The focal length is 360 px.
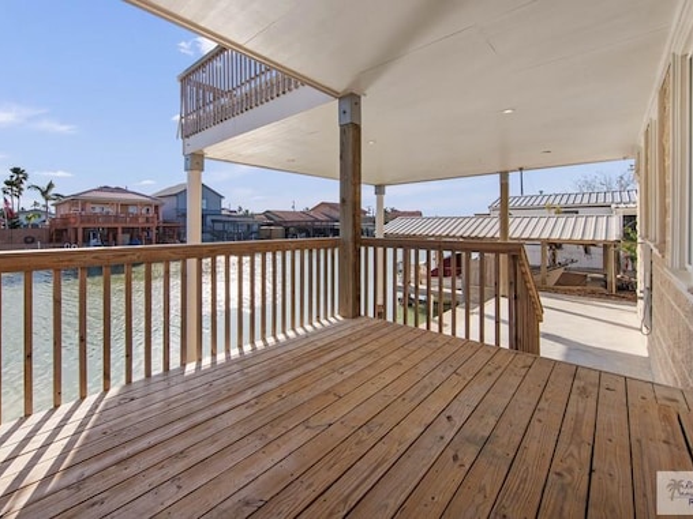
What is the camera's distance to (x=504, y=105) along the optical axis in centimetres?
404

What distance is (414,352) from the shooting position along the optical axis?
2870mm

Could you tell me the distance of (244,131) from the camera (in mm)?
4623

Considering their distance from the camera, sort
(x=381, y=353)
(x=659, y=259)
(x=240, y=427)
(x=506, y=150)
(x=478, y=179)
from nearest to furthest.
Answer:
(x=240, y=427) < (x=381, y=353) < (x=659, y=259) < (x=506, y=150) < (x=478, y=179)

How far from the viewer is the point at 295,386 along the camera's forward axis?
7.23 ft

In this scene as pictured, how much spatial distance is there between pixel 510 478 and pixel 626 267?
1199 centimetres

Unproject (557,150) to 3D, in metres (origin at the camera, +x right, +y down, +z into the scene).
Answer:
(3.42, -1.79, 6.10)

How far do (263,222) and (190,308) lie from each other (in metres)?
11.3

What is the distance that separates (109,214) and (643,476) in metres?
9.14

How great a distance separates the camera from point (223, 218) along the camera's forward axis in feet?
48.9

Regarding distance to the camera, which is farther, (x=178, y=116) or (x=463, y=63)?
(x=178, y=116)

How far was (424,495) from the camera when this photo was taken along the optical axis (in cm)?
129

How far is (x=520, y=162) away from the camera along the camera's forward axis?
23.1 feet

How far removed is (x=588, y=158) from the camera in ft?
21.9

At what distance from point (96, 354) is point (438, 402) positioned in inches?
264

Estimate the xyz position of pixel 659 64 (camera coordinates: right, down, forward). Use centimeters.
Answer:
(259, -163, 316)

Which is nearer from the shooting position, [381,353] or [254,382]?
[254,382]

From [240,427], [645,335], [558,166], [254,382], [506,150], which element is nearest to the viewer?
[240,427]

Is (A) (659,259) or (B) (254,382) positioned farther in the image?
(A) (659,259)

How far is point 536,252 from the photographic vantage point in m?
13.7

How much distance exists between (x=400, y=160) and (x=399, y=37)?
4.22 meters

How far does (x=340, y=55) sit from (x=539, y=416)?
9.43ft

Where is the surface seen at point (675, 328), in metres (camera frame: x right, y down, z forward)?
(2.35, 0.50, 2.73)
